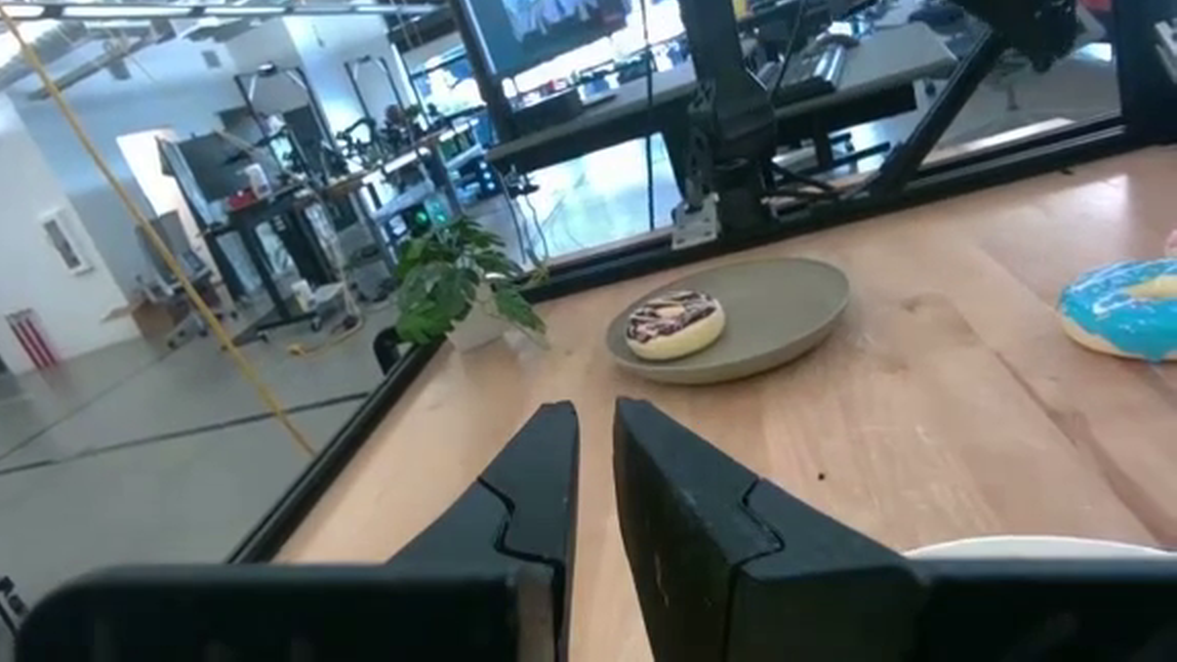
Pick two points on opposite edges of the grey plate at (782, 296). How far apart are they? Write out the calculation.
Real size ~ 18.9 cm
Edges: (610, 352), (846, 293)
Size in pixels = sqrt((846 - 610)**2 + (352 - 293)**2) = 243 px
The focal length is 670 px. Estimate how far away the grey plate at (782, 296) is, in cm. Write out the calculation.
Depth = focal length * real size / size in pixels = 670 * 18.9 / 243 = 52.1 cm
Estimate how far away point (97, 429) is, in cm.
382.1
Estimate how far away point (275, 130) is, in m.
4.494
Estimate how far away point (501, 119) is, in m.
1.228
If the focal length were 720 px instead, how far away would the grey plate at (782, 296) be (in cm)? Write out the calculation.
Depth = focal length * real size / size in pixels = 720 * 18.9 / 243 = 56.0 cm
